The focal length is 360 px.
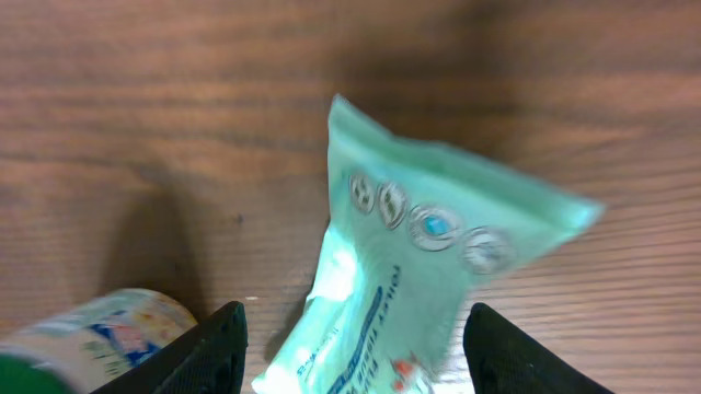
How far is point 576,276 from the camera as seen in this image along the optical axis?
5.24 inches

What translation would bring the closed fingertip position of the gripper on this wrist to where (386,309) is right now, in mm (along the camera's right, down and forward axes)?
(12, 4, 25)

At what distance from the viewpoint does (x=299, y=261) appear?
0.15 meters

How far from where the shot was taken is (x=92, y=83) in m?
0.16

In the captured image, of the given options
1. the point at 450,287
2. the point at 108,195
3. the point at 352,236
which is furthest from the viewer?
the point at 108,195

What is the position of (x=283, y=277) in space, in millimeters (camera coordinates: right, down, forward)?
(-30, 34, 151)

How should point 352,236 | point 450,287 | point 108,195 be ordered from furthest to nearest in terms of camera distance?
point 108,195
point 352,236
point 450,287

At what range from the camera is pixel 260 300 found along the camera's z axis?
15.4 cm

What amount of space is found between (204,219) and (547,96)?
0.14 m

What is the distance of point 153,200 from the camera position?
0.515ft

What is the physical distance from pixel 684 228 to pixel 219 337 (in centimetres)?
15.7

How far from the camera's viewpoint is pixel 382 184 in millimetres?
120

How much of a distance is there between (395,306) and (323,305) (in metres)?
0.04

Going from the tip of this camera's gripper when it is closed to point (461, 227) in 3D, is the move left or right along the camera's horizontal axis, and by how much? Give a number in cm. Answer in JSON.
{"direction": "right", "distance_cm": 3.4}

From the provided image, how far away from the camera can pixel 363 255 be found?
0.13m

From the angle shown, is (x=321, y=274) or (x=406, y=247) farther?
(x=321, y=274)

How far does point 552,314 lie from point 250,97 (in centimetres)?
14.8

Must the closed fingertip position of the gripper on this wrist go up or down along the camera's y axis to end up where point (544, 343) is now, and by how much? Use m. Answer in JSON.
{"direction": "down", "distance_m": 0.023}

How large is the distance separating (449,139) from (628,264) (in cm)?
8.0

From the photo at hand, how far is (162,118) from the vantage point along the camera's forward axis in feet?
0.50

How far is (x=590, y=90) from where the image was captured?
126 mm

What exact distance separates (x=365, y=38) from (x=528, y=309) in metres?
0.12

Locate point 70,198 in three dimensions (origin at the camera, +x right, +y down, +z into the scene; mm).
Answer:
(-131, 1, 163)

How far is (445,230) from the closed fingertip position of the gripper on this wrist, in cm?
4.0

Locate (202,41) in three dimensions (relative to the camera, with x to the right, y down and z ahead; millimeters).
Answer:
(-63, -65, 147)

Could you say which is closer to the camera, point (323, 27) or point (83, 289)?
point (323, 27)
